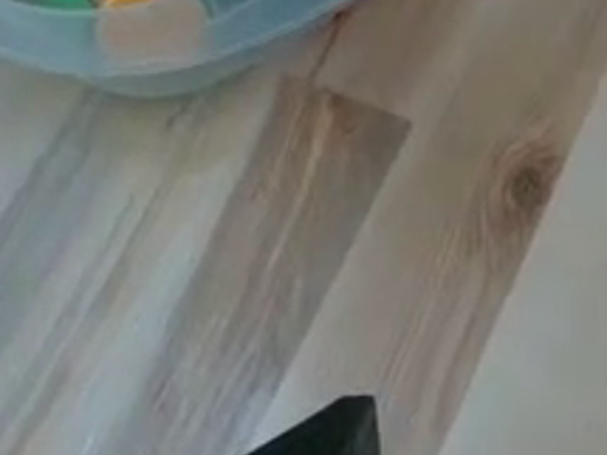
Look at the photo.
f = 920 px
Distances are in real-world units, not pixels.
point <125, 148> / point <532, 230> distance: 11.4 centimeters
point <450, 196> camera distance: 25.0 centimeters
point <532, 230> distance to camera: 24.2 centimeters
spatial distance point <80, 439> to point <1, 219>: 6.5 centimeters
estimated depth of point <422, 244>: 24.6 centimeters
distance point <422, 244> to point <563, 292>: 4.0 centimeters
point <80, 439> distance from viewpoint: 23.9 centimeters
